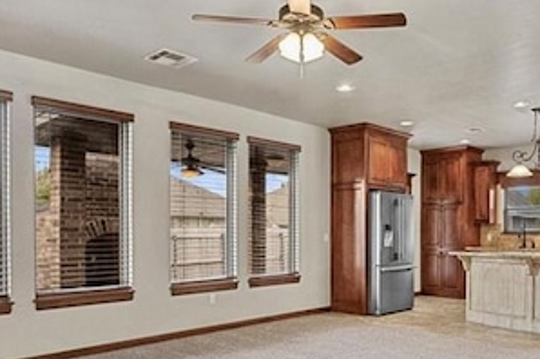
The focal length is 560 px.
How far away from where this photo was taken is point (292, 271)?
771 centimetres

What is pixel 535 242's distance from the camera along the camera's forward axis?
8874 millimetres

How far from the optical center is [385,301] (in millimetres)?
7829

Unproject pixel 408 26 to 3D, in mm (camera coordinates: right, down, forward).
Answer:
(1044, -1125, 4148)

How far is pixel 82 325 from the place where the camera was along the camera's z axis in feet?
18.2

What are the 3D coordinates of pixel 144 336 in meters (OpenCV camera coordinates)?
(-1.31, 1.68, 5.99)

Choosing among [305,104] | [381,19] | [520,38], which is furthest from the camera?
[305,104]

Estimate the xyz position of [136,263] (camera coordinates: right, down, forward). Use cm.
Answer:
(-136, 90, 600)

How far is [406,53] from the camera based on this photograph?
479 centimetres

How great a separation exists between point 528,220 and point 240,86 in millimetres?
5856

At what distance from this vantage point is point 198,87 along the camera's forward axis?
629 centimetres

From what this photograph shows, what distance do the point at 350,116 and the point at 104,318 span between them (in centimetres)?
397

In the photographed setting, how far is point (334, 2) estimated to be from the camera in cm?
383

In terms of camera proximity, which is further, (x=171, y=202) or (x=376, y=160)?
(x=376, y=160)

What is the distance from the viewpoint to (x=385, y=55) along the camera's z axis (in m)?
4.86

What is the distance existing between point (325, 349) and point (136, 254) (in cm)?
220

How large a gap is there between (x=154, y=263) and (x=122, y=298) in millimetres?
515

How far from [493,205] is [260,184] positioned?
182 inches

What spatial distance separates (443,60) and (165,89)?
3.02 metres

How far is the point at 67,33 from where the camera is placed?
4720 mm

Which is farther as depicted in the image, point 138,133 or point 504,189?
point 504,189

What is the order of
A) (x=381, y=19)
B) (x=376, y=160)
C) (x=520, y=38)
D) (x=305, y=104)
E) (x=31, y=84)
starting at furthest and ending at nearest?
(x=376, y=160) → (x=305, y=104) → (x=31, y=84) → (x=520, y=38) → (x=381, y=19)

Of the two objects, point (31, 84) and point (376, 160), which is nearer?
point (31, 84)
